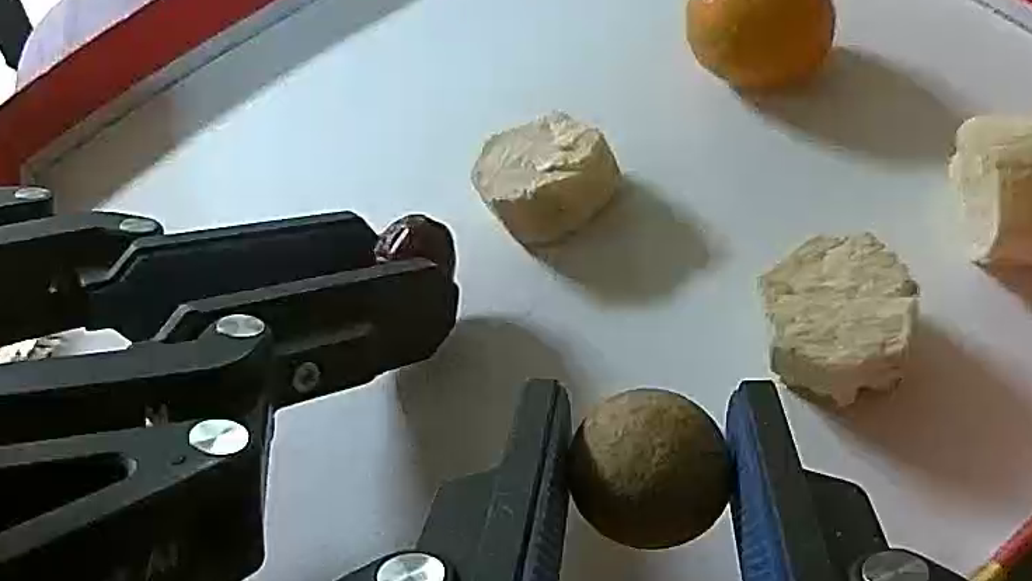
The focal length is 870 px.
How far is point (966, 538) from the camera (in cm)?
12.6
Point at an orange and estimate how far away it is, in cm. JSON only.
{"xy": [760, 13], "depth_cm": 18.4}
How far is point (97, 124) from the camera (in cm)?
24.8
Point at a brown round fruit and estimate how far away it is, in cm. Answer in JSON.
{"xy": [651, 469], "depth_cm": 10.5}
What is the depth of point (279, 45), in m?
0.253
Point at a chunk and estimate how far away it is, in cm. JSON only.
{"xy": [837, 298], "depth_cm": 13.7}
